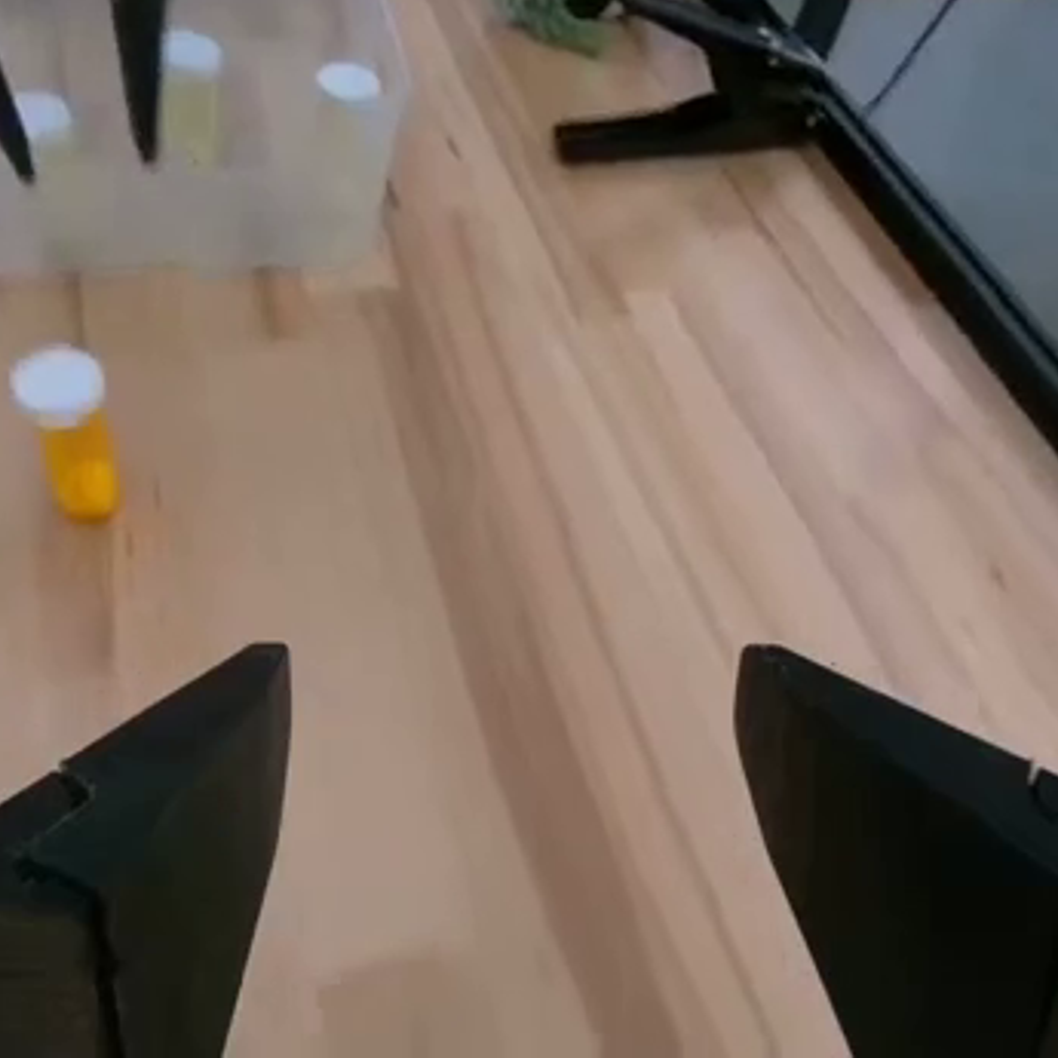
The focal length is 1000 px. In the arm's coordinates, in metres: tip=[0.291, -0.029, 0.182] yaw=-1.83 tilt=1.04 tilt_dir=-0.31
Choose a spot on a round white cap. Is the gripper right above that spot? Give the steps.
Round white cap: pixel (348, 81)
Where the gripper would land: (405, 1050)
Offset right in the picture ≈ -0.037 m
Offset up in the picture ≈ 0.340 m
Picture right, in the arm's axes = (cos(yaw), sin(yaw)) = (cos(-1.83), sin(-1.83)) = (-0.256, -0.967)
Picture up, in the arm's axes = (-sin(yaw), cos(yaw)) = (0.967, -0.256)
Move = offset right × picture right + offset up × picture up = -0.037 × (-0.256, -0.967) + 0.340 × (0.967, -0.256) = (0.338, -0.051) m
New position = tip + move = (0.291, -0.029) + (0.338, -0.051) = (0.629, -0.080) m
Length of the move = √(0.338² + (-0.051)²) = 0.342 m
Lined up (within 0.02 m)? 0.342 ≥ 0.02, so no
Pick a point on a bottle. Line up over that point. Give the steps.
Bottle: pixel (59, 378)
Where the gripper would land: (405, 1050)
Offset right in the picture ≈ -0.115 m
Offset up in the picture ≈ 0.168 m
Picture right, in the arm's axes = (cos(yaw), sin(yaw)) = (cos(-1.83), sin(-1.83)) = (-0.256, -0.967)
Picture up, in the arm's axes = (-sin(yaw), cos(yaw)) = (0.967, -0.256)
Move = offset right × picture right + offset up × picture up = -0.115 × (-0.256, -0.967) + 0.168 × (0.967, -0.256) = (0.192, 0.068) m
New position = tip + move = (0.291, -0.029) + (0.192, 0.068) = (0.483, 0.039) m
Length of the move = √(0.192² + 0.068²) = 0.204 m
Lined up already (within 0.02 m)? 0.204 ≥ 0.02, so no
